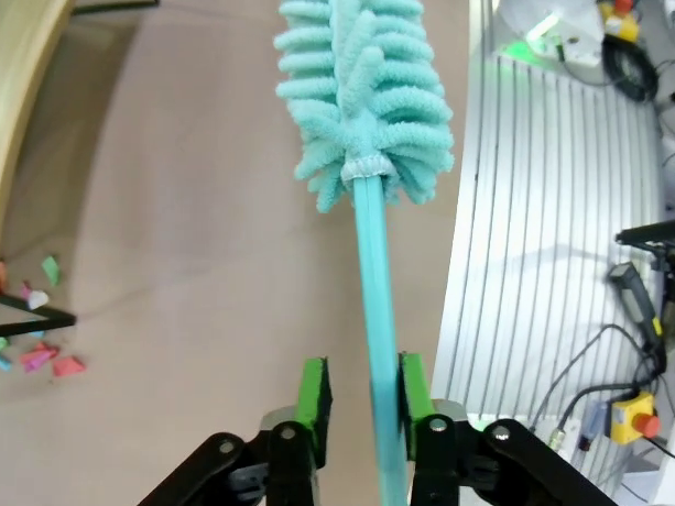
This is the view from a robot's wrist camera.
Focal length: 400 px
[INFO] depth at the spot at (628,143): 61 cm.
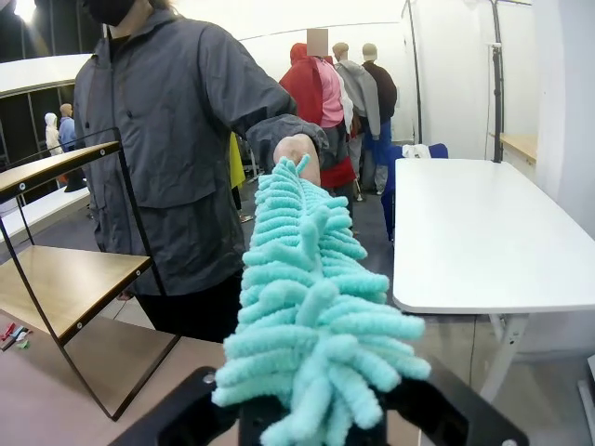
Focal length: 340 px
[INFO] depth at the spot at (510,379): 122 cm.
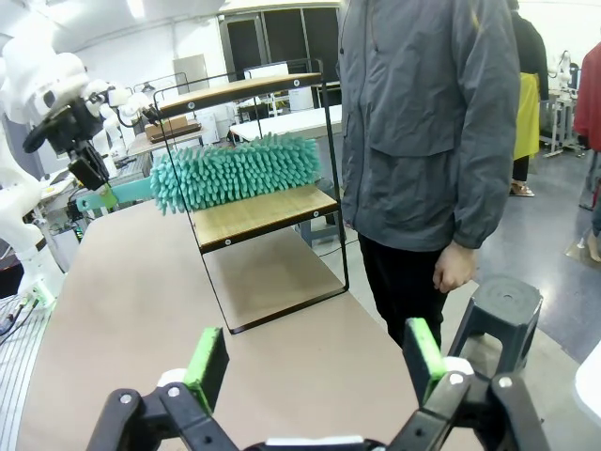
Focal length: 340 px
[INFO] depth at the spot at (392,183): 63 cm.
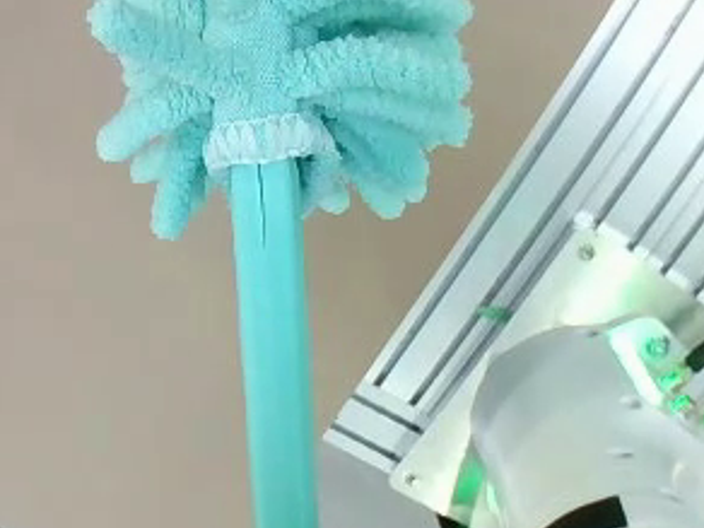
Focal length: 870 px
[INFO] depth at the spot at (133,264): 43 cm.
